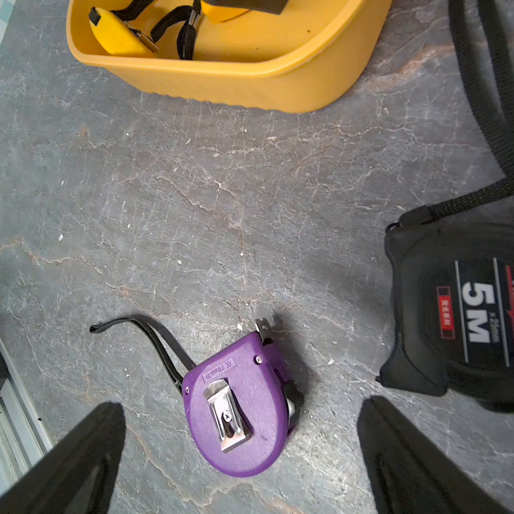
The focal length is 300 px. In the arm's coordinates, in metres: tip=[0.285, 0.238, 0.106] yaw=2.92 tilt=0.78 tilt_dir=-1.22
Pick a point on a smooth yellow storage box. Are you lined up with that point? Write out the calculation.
Smooth yellow storage box: pixel (286, 61)
Spot straight below the gripper: (317, 371)
Offset right in the image ~ 0.007 m, ignoring height (the point only appears left of the landing spot because of the viewpoint)
Offset up in the image ~ 0.144 m
Image right, in the arm's axes = (cos(yaw), sin(yaw)) = (cos(2.92), sin(2.92)) = (-0.976, 0.220)
Image up, in the arm's axes = (-sin(yaw), cos(yaw)) = (-0.220, -0.976)
Move = offset right * image right + offset up * image up = 0.007 * (-0.976, 0.220) + 0.144 * (-0.220, -0.976) = (-0.039, -0.139) m
Goal = tip + move = (0.285, 0.238) + (-0.039, -0.139) = (0.246, 0.099) m
Length of the move = sqrt((-0.039)**2 + (-0.139)**2) = 0.144 m
Lined up (within 0.02 m)? 0.144 >= 0.02, so no
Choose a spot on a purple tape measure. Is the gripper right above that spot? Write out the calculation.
Purple tape measure: pixel (242, 399)
Spot straight below the gripper: (317, 371)
Offset right in the image ~ -0.037 m
Offset up in the image ~ -0.013 m
Image right, in the arm's axes = (cos(yaw), sin(yaw)) = (cos(2.92), sin(2.92)) = (-0.976, 0.220)
Image up, in the arm's axes = (-sin(yaw), cos(yaw)) = (-0.220, -0.976)
Move = offset right * image right + offset up * image up = -0.037 * (-0.976, 0.220) + (-0.013) * (-0.220, -0.976) = (0.039, 0.005) m
Goal = tip + move = (0.285, 0.238) + (0.039, 0.005) = (0.324, 0.243) m
Length of the move = sqrt(0.039**2 + 0.005**2) = 0.039 m
Lined up (within 0.02 m)? 0.039 >= 0.02, so no
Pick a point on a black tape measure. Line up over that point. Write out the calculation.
Black tape measure: pixel (492, 298)
Spot straight below the gripper: (317, 371)
Offset right in the image ~ 0.078 m
Offset up in the image ~ 0.039 m
Image right, in the arm's axes = (cos(yaw), sin(yaw)) = (cos(2.92), sin(2.92)) = (-0.976, 0.220)
Image up, in the arm's axes = (-sin(yaw), cos(yaw)) = (-0.220, -0.976)
Move = offset right * image right + offset up * image up = 0.078 * (-0.976, 0.220) + 0.039 * (-0.220, -0.976) = (-0.085, -0.021) m
Goal = tip + move = (0.285, 0.238) + (-0.085, -0.021) = (0.200, 0.217) m
Length of the move = sqrt((-0.085)**2 + (-0.021)**2) = 0.088 m
Lined up to begin with (within 0.02 m)? 0.088 >= 0.02, so no
